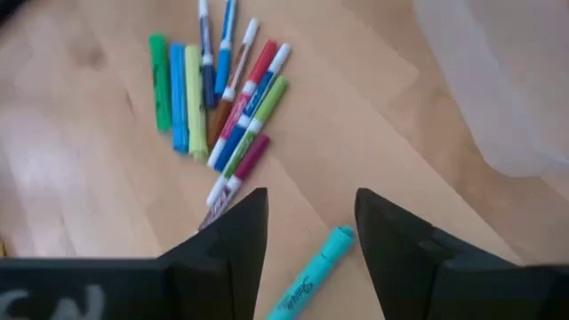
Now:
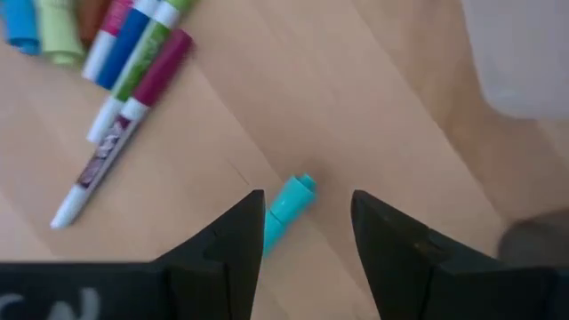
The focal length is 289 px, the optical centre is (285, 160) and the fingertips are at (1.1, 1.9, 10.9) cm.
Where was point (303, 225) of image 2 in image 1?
[347, 266]
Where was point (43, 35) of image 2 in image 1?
[189, 143]
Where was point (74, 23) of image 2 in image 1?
[204, 136]
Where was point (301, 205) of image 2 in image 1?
[343, 248]
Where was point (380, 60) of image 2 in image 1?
[398, 141]
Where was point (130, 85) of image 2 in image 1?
[232, 168]
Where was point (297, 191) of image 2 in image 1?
[339, 237]
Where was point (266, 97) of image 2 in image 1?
[318, 172]
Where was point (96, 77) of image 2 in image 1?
[214, 165]
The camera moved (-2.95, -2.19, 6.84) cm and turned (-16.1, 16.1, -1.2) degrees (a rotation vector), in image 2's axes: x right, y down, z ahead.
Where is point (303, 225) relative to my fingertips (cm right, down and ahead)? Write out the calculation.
Same point in image 1: (347, 266)
Lens distortion: small
Without the rotation = (347, 266) rotated by (16.1, -16.1, 1.2) degrees = (262, 179)
Shift in y = 179 - 225 = -46 px
Pixels from centre = 179 - 160 = 19 px
Depth = (focal length * move down - pixels from centre * move ahead) / shift = (289 * (-2.19) - 19 * 6.84) / (-46) = (-632.91 - 129.96) / (-46) = -762.87 / (-46) = 16.6 cm
Right of the camera = (x - centre x) * depth / focal length = (303 - 285) * 16.6 / 289 = 1.0 cm
Down from the camera = (y - centre y) * depth / focal length = (225 - 160) * 16.6 / 289 = 3.7 cm
From the fingertips = (right, down, depth) - fingertips = (1.0, 3.7, 16.6) - (1.1, 1.9, 10.9) = (-0.1, 1.8, 5.7) cm
Between the fingers? no
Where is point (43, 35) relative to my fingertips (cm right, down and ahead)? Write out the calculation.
Same point in image 1: (189, 143)
Lens distortion: small, but the point shifts too little to triangulate reliably
Depth ~ 15.5 cm
Right of the camera ~ -13.2 cm
Down from the camera ~ -6.8 cm
From the fingertips = (right, down, depth) - fingertips = (-13.2, -6.8, 15.5) - (1.1, 1.9, 10.9) = (-14.3, -8.7, 4.6) cm
Between the fingers? no
